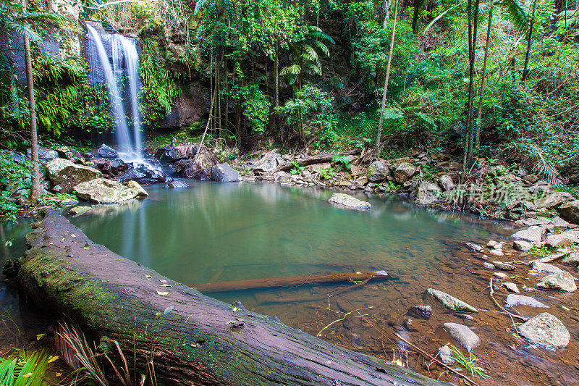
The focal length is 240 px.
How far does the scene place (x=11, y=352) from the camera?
170cm

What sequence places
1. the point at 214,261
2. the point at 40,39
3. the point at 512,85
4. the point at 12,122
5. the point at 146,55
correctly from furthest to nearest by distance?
1. the point at 146,55
2. the point at 12,122
3. the point at 512,85
4. the point at 40,39
5. the point at 214,261

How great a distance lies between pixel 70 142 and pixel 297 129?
11411 millimetres

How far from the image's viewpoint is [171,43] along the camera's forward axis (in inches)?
550

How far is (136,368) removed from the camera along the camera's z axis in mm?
1324

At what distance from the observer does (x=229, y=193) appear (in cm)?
917

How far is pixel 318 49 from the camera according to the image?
1472 cm

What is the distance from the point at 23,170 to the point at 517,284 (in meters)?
8.48

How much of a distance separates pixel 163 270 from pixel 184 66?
585 inches

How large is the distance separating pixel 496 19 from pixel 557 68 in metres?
4.37

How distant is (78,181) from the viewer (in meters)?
7.32

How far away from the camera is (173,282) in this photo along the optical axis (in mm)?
2096

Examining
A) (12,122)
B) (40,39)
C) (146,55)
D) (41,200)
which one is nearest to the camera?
(40,39)

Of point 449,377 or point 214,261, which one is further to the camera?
point 214,261

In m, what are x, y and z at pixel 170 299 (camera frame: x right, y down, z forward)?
(-0.83, 0.75, 1.70)

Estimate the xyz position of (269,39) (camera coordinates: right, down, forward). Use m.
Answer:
(-1.02, -7.84, 12.38)

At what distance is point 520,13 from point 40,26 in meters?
12.7

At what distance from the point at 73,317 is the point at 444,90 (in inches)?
495

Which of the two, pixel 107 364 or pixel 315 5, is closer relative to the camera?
pixel 107 364

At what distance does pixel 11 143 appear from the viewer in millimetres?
8164

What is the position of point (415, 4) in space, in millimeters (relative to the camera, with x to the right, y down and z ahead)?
(7826, -11728, 15102)

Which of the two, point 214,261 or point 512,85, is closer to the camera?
point 214,261

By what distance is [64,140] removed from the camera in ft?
37.8
